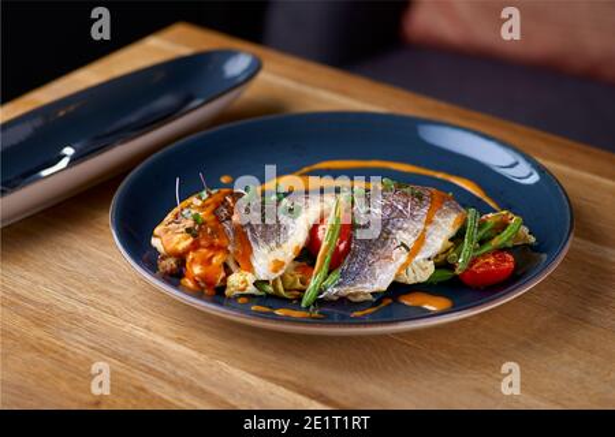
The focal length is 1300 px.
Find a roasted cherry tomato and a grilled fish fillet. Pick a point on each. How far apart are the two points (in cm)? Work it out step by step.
Roasted cherry tomato: pixel (488, 269), depth ≈ 70.7 cm
Grilled fish fillet: pixel (397, 241), depth ≈ 71.4 cm
Offset across the image ≈ 5.2 cm
Depth offset = 71.4 - 70.7 = 0.7 cm
Distance = √(offset across the image² + depth offset²) = √(5.2² + 0.7²) = 5.2 cm
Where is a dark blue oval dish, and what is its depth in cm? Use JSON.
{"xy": [349, 145], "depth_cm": 86.7}
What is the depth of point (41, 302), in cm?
72.5
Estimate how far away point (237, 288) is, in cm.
70.1
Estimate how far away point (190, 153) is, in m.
0.839
